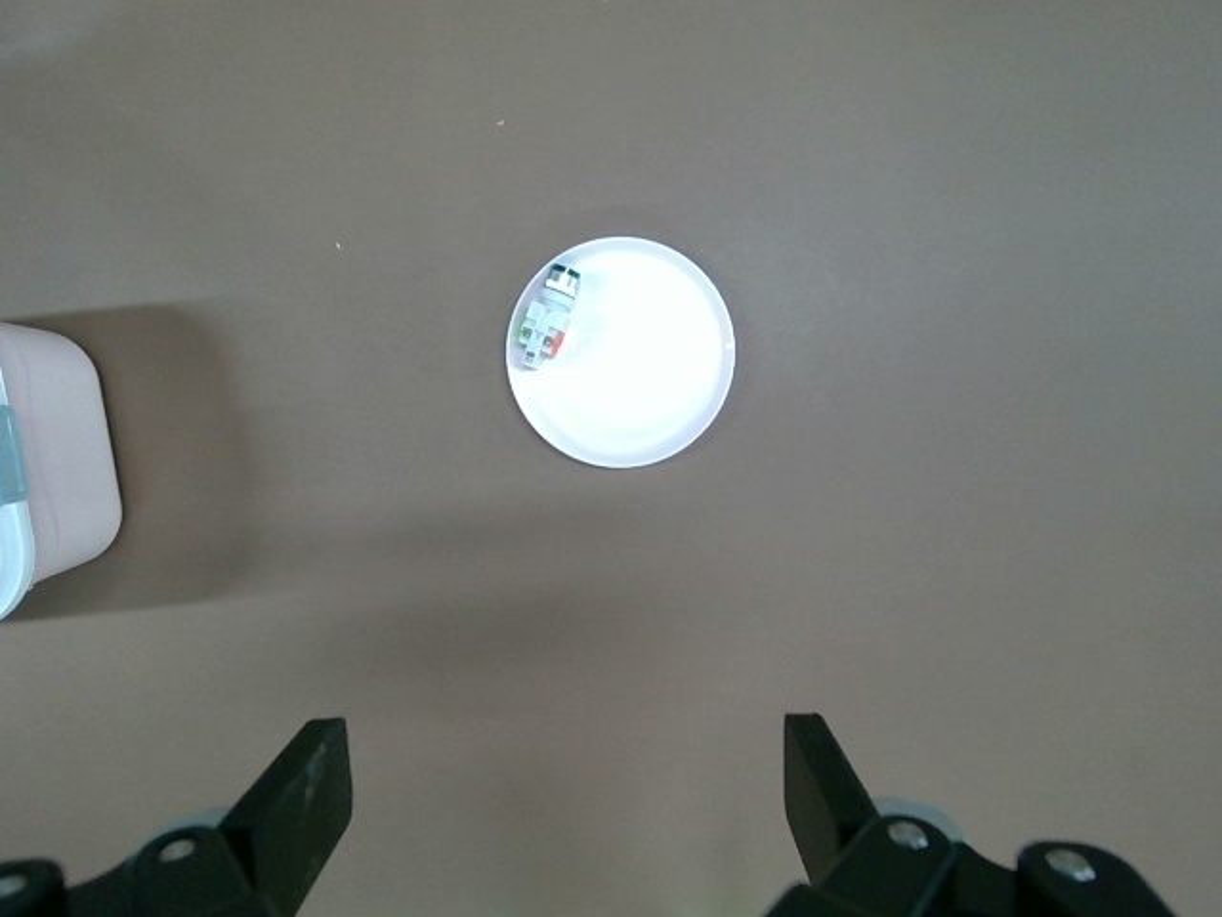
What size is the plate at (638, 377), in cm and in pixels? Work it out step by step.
Real size ≈ 18.5 cm
Edges: (620, 237), (620, 467)
Apparent size = 467 - 237 = 230 px
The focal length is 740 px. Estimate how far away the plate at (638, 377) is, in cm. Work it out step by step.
Depth = focal length × real size / apparent size = 740 × 18.5 / 230 = 59.5 cm
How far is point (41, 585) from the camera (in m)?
0.65
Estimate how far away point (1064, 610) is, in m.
0.62
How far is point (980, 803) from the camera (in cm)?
64.1
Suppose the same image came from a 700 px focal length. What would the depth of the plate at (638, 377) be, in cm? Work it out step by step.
Depth = focal length × real size / apparent size = 700 × 18.5 / 230 = 56.3 cm
